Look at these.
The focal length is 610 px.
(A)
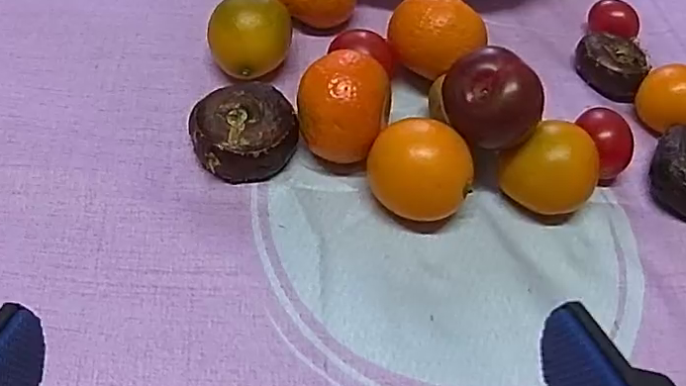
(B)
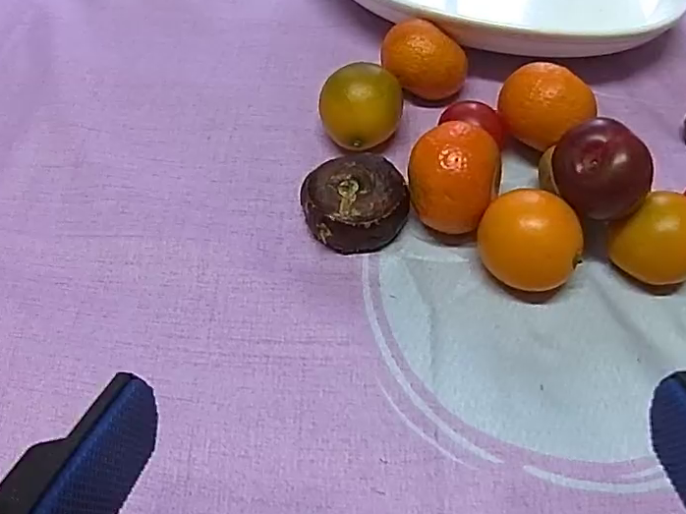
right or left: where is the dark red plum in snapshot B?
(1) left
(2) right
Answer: 2
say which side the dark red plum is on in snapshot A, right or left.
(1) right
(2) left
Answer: 1
